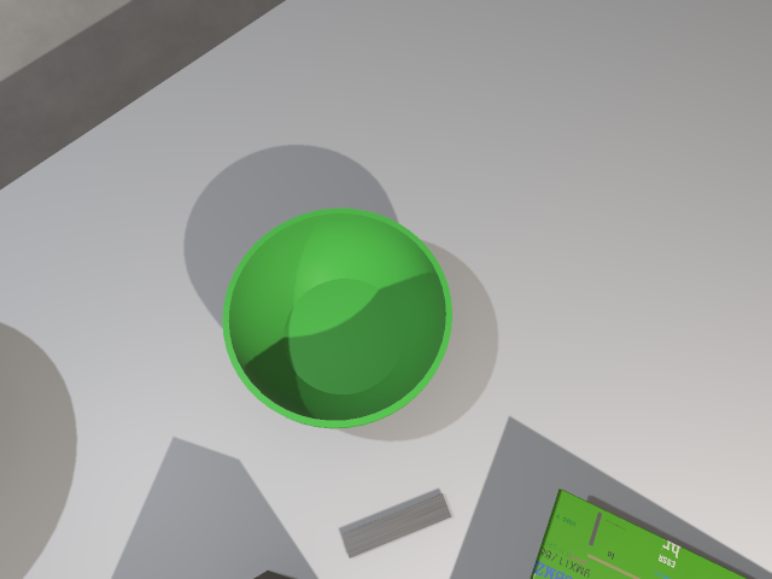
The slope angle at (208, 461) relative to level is 0 degrees.
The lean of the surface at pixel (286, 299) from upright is 41 degrees.
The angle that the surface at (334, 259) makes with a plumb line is 36 degrees.
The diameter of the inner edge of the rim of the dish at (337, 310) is 0.132m.
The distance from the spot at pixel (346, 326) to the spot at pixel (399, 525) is 0.134m.
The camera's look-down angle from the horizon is 70 degrees.
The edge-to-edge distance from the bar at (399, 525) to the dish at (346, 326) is 0.062m.
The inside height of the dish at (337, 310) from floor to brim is 0.055m.
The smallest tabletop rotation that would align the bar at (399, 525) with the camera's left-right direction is 21 degrees.
